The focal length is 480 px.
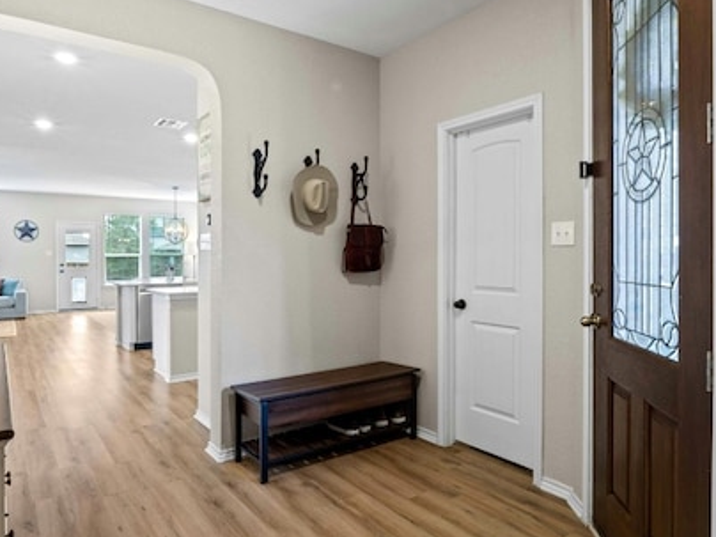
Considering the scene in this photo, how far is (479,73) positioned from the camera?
2879mm

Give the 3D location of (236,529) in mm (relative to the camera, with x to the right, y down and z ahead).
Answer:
(-557, 1180, 2137)

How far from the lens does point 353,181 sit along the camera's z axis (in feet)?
11.2

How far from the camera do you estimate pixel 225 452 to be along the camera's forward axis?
284 centimetres

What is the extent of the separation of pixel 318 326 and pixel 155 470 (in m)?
1.31

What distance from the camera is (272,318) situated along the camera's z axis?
3.05 metres

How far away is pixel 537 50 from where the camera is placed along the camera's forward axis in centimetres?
257

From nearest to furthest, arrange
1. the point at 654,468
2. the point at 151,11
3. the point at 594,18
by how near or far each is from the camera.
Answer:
1. the point at 654,468
2. the point at 594,18
3. the point at 151,11

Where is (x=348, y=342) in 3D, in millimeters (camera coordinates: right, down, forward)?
(-82, 533, 3428)

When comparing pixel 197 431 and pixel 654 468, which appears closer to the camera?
pixel 654 468

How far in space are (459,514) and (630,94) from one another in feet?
6.42

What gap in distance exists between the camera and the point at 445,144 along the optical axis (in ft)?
10.2

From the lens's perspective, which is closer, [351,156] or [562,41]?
[562,41]

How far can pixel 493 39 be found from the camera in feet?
9.16

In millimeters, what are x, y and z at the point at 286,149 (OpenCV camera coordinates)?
(-481, -781, 3098)

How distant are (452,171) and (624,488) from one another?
6.41 ft

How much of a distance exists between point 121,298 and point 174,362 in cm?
221

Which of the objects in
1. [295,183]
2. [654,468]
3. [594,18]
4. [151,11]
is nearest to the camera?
[654,468]

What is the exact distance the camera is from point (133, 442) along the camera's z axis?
3.06 metres

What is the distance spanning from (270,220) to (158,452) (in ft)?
5.30

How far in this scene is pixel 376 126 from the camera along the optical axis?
3.58 m

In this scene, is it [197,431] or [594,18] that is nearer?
[594,18]

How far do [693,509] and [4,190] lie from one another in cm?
1179
